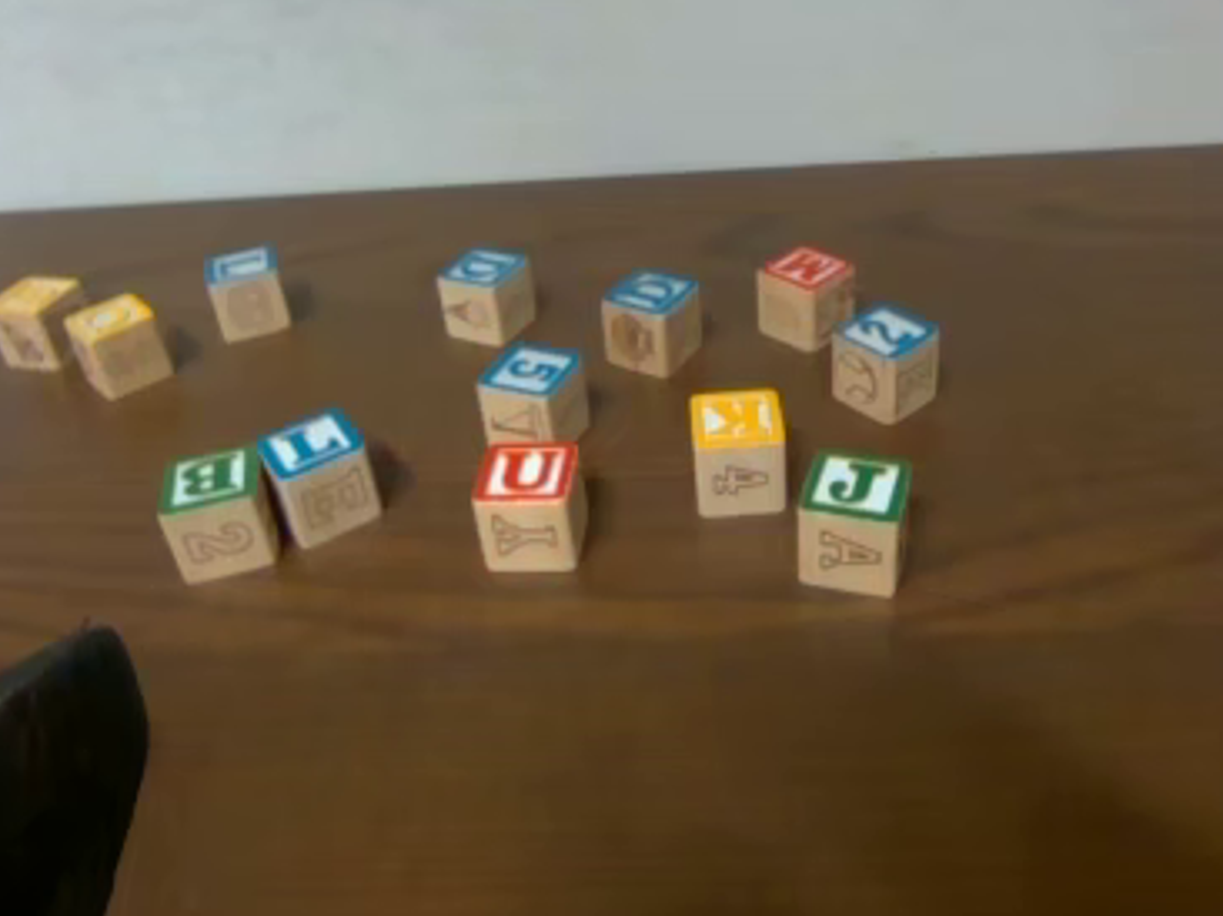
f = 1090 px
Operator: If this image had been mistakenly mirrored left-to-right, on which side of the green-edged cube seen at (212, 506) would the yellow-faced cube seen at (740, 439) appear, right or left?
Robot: left
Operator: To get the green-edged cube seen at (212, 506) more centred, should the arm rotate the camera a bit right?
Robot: no
